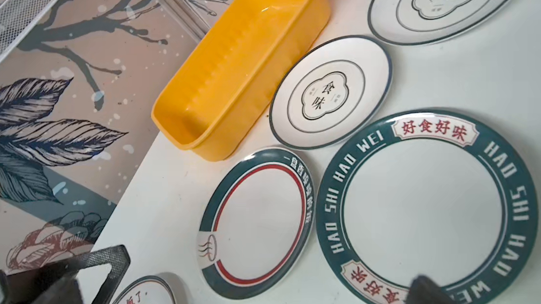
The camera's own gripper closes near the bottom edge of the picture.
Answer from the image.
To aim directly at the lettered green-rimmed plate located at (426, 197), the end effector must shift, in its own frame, down.
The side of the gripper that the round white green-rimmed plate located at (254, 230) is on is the right.
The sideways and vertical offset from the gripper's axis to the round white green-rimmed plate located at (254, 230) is 1.5 cm to the right and 22.8 cm down.
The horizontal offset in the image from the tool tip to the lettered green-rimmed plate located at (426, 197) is 16.8 cm to the right.
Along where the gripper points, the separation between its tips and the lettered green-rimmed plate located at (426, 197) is 16.7 cm.
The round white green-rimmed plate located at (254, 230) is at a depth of 41.0 cm.
